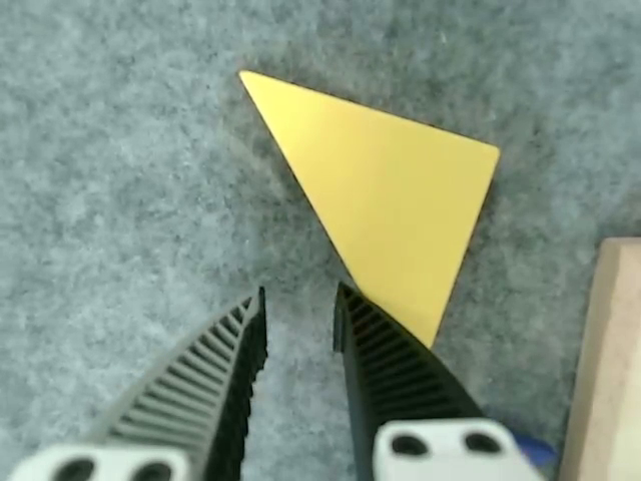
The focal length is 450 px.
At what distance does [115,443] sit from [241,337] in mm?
35

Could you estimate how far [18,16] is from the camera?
11.5 cm

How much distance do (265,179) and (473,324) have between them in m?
0.075

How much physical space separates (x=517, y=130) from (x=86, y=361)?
14.0 cm

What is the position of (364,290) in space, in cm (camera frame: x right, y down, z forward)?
(1.2, 1.3, 12.6)

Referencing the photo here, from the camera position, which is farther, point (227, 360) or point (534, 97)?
point (534, 97)

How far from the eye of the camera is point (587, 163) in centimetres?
13.0

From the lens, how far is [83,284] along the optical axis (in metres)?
0.128

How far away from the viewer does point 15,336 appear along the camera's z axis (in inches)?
5.16

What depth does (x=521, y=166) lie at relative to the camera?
12.9 centimetres

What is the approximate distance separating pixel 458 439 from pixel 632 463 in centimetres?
10.8

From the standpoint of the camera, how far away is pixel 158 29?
117mm

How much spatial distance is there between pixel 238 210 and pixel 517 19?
0.091 meters

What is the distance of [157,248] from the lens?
0.418ft

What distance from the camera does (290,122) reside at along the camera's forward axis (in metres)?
0.117

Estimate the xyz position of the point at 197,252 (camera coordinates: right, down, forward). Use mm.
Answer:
(-35, 2, 128)

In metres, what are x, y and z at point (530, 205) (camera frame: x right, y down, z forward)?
(0.061, -0.011, 0.131)

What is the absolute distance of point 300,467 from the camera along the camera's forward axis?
0.144 m

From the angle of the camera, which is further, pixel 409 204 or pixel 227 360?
pixel 409 204

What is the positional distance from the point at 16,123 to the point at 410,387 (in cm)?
12.0

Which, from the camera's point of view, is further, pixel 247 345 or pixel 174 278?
pixel 174 278
